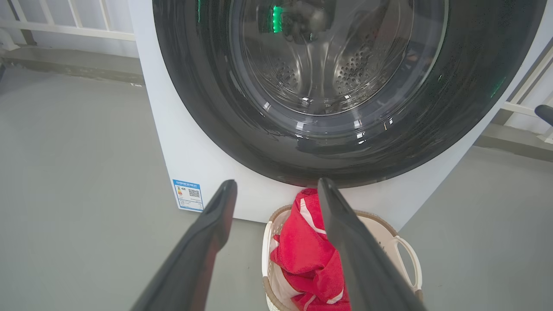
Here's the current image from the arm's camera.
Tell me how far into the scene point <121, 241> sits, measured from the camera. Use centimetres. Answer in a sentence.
The camera sees point <121, 241> at a depth of 50 centimetres.
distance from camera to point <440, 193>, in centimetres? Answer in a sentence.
From the viewpoint of this photo, point <440, 193> is 79 centimetres away.
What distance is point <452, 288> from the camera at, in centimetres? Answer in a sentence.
The distance from the camera to point <452, 288> is 50 centimetres.
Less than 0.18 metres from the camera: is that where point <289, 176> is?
No
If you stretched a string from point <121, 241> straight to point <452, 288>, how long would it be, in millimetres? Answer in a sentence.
As the crow flies, point <121, 241> to point <452, 288> is 830 millimetres.
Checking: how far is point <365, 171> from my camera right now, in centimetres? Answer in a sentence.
Measured from the camera, point <365, 171> is 37 centimetres away.
